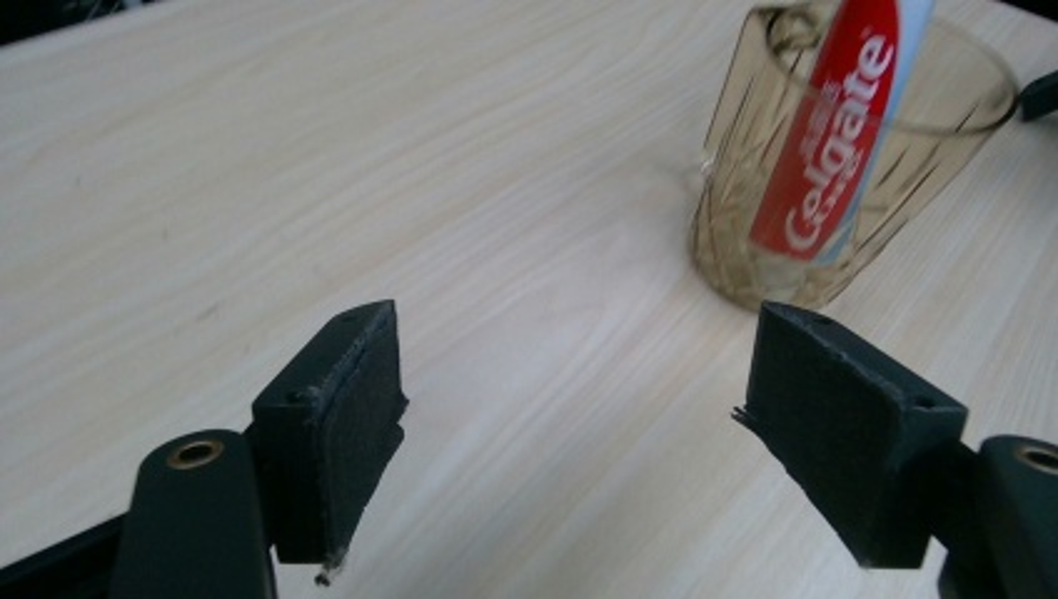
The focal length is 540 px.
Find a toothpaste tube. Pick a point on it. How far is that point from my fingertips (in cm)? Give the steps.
Where the fingertips would meet: pixel (575, 335), depth ~ 11.4 cm
Toothpaste tube: pixel (864, 58), depth ~ 16.5 cm
Ahead = object depth - fingertip depth = 16.5 - 11.4 = 5.1 cm
Right of the fingertips ~ 9.4 cm
Down from the fingertips ~ -8.2 cm
Distance = sqrt(ahead**2 + right**2 + down**2) = sqrt(5.1**2 + 9.4**2 + (-8.2)**2) = 13.5 cm
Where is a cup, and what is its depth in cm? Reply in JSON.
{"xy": [956, 106], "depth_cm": 18.6}
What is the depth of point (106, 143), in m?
0.275
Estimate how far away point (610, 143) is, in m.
0.296
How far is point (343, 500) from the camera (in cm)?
7.4
